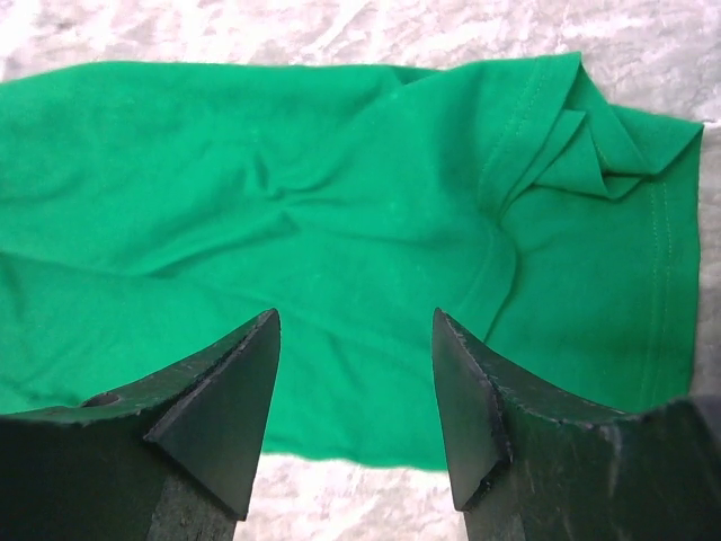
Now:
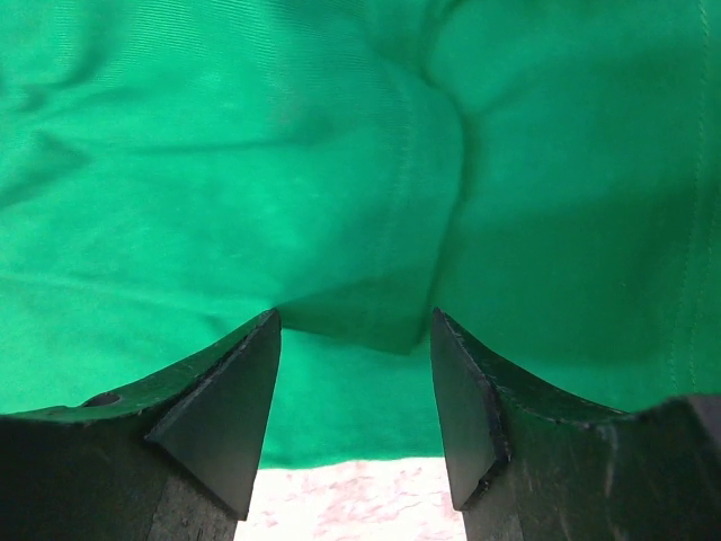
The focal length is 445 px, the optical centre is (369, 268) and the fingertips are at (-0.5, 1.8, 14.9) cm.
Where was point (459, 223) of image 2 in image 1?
[504, 314]
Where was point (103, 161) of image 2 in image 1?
[309, 233]
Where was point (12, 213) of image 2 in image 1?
[241, 251]
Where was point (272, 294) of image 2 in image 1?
[382, 331]
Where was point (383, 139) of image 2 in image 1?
[473, 254]
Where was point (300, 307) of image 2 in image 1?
[396, 343]
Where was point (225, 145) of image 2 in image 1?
[382, 238]
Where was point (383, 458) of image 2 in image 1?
[425, 468]
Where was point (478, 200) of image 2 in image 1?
[517, 302]
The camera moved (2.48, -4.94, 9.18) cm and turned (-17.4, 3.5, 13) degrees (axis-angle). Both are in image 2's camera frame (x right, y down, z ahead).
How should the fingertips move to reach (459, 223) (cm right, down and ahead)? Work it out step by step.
Match in image 1: (504, 314)
Lens distortion: small
Corrected for the turn = (504, 314) rotated by (17.4, -3.5, -13) degrees = (469, 150)
Disparity in y = 150 - 223 = -73 px
Pixels from centre = 150 - 268 = -118 px
Depth = (focal length * move down - pixels from centre * move ahead) / disparity = (445 * (-4.94) - (-118) * 9.18) / (-73) = (-2198.3 - (-1083.24)) / (-73) = -1115.06 / (-73) = 15.3 cm
Right of the camera = (x - centre x) * depth / focal length = (459 - 369) * 15.3 / 445 = 3.1 cm
Down from the camera = (y - centre y) * depth / focal length = (223 - 268) * 15.3 / 445 = -1.5 cm
Offset = (right, down, depth) - fingertips = (3.1, -1.5, 15.3) - (-0.5, 1.8, 14.9) = (3.6, -3.3, 0.4) cm
Between the fingers? no
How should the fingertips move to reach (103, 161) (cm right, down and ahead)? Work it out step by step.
Match in image 1: (309, 233)
Lens distortion: small
Corrected for the turn = (309, 233) rotated by (17.4, -3.5, -13) degrees = (253, 109)
Disparity in x = 253 - 103 = 150 px
Pixels from centre = 253 - 369 = -116 px
Depth = (focal length * move right - pixels from centre * move ahead) / disparity = (445 * 2.48 - (-116) * 9.18) / 150 = (1103.6 - (-1064.88)) / 150 = 2168.48 / 150 = 14.5 cm
Right of the camera = (x - centre x) * depth / focal length = (103 - 369) * 14.5 / 445 = -8.7 cm
Down from the camera = (y - centre y) * depth / focal length = (161 - 268) * 14.5 / 445 = -3.5 cm
Offset = (right, down, depth) - fingertips = (-8.7, -3.5, 14.5) - (-0.5, 1.8, 14.9) = (-8.2, -5.3, -0.4) cm
Between the fingers? no
